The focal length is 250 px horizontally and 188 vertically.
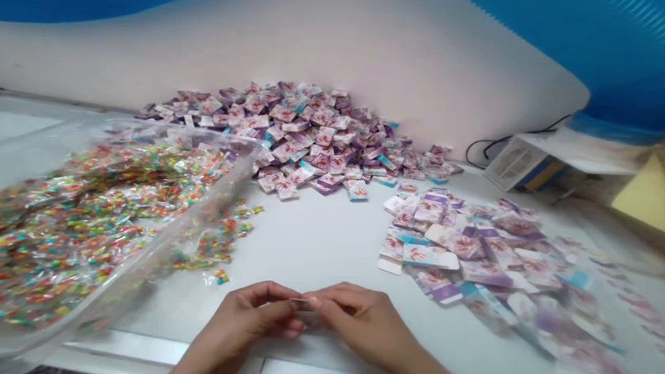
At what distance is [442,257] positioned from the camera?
1.325ft

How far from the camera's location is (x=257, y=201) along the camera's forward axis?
52.5 cm

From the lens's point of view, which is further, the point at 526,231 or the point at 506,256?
the point at 526,231

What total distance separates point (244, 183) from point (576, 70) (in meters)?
0.718

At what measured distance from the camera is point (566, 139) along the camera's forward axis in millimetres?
546

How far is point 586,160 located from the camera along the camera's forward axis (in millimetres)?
515

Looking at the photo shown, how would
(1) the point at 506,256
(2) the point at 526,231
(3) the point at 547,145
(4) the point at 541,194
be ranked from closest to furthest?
(1) the point at 506,256 < (2) the point at 526,231 < (3) the point at 547,145 < (4) the point at 541,194

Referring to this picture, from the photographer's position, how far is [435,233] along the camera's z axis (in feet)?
1.492

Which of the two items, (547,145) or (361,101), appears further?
(361,101)

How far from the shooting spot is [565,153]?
53.3cm

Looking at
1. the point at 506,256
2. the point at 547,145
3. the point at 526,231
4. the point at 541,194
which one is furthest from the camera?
the point at 541,194

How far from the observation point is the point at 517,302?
36.7 cm

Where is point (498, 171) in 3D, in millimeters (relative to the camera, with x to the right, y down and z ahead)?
(484, -60, 737)

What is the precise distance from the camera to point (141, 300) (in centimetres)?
32.9

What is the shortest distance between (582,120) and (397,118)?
1.332 ft

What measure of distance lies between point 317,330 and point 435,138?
0.731 m

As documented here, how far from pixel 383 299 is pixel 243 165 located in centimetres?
36.1

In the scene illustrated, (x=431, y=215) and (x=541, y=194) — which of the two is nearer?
(x=431, y=215)

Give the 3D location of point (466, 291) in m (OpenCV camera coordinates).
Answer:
(0.200, 0.206, 0.389)

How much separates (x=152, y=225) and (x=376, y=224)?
0.406 metres

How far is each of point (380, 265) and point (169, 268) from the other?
0.324 metres

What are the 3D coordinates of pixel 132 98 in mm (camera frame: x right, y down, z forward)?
(-661, -389, 789)

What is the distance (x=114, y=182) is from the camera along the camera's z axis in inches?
17.56
